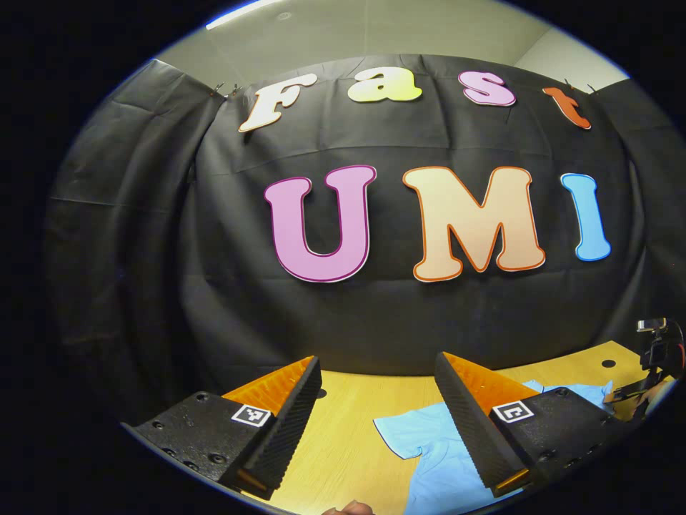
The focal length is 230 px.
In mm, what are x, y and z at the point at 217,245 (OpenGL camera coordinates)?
(-420, 45, -680)

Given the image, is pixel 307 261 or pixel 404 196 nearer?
pixel 404 196

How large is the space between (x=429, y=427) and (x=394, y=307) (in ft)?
1.067

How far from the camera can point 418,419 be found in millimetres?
340

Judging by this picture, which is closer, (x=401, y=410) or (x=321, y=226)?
(x=401, y=410)

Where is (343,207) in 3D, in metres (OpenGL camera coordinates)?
(-0.001, 0.138, -0.543)

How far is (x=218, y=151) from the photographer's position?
2.489 ft

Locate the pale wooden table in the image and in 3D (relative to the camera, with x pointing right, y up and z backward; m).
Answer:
(349, 428), at (-0.006, -0.393, -0.342)

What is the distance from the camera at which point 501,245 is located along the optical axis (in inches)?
17.00

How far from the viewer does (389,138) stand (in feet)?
1.772

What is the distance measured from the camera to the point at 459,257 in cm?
46.5

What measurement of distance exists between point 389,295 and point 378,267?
7.7 centimetres

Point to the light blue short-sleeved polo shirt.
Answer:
(438,458)

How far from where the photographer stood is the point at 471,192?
1.508 ft

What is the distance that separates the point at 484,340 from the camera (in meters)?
0.452

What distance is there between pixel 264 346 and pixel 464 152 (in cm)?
85.6

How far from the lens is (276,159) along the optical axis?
2.124 ft

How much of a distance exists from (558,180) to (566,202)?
0.237ft
